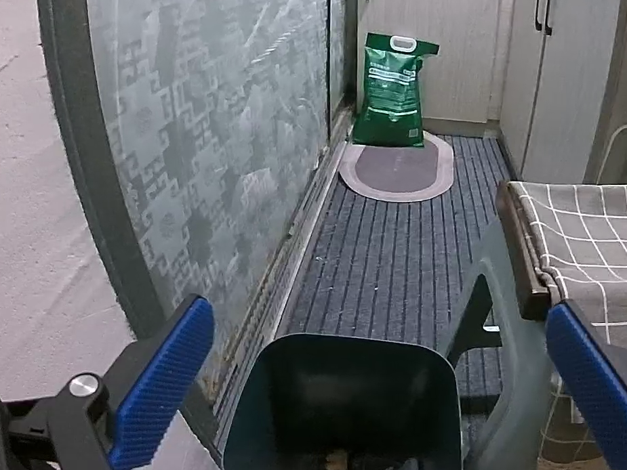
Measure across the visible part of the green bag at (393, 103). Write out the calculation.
Physical span ≈ 42.3 cm
Endpoints: (387, 145), (403, 36)
Span in pixels = sqrt((403 - 387)^2 + (145 - 36)^2) = 110 px
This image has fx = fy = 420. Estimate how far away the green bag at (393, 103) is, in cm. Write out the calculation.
Distance = focal length * physical span / span in pixels = 420 * 42.3 / 110 = 161.5 cm
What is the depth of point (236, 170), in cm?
58.7
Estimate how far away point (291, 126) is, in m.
0.856
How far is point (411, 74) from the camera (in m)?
1.522
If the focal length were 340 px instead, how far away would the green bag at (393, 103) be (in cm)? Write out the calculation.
Distance = focal length * physical span / span in pixels = 340 * 42.3 / 110 = 130.7 cm
